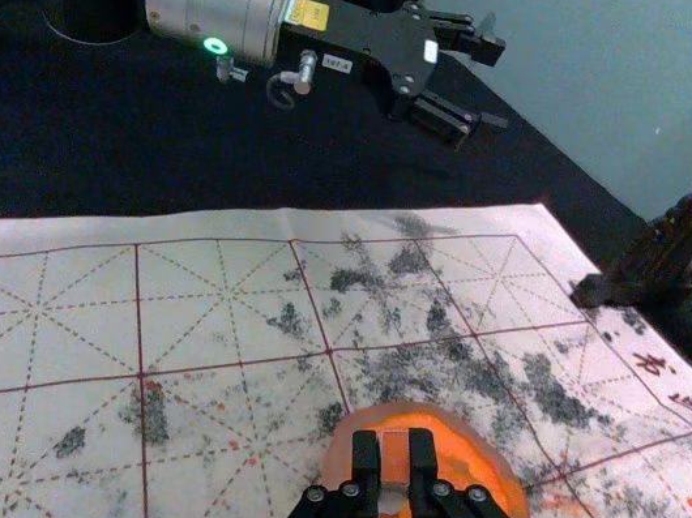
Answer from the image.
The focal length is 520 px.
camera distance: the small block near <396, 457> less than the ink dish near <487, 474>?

Yes.

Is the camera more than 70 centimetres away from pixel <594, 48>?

No.

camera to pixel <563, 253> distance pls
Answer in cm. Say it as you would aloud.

Forty-two centimetres.

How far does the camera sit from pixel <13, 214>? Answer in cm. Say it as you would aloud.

Thirty-three centimetres.

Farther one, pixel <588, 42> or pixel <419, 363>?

Pixel <588, 42>.

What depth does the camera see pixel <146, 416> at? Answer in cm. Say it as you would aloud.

Twenty-four centimetres.

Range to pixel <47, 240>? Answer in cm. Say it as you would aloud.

Thirty-two centimetres.

